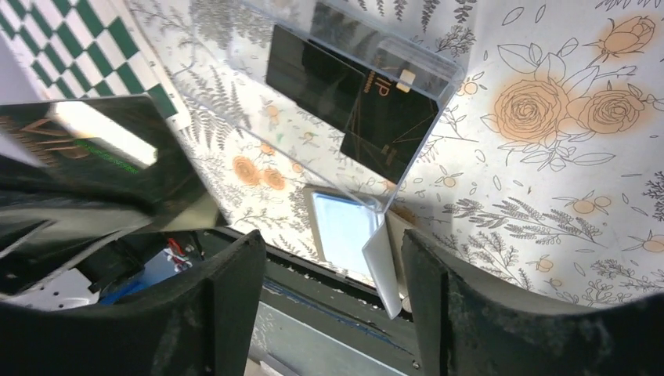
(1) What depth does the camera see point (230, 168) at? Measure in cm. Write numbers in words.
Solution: Forty-one centimetres.
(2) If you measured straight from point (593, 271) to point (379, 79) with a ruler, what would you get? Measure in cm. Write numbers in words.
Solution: Twenty-one centimetres.
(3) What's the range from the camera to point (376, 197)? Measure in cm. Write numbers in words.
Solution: Thirty-one centimetres.
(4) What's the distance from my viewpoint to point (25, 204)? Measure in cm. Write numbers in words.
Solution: Thirteen centimetres.
